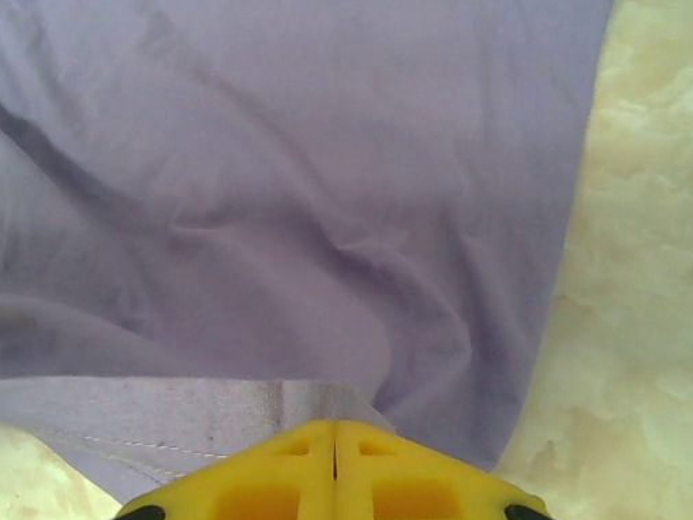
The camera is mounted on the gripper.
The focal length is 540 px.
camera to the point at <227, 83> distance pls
Around 0.308m.

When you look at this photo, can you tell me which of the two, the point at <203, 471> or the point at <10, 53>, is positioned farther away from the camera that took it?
The point at <10, 53>.

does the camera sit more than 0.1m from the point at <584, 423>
Yes.

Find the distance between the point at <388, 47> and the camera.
Around 0.295m.

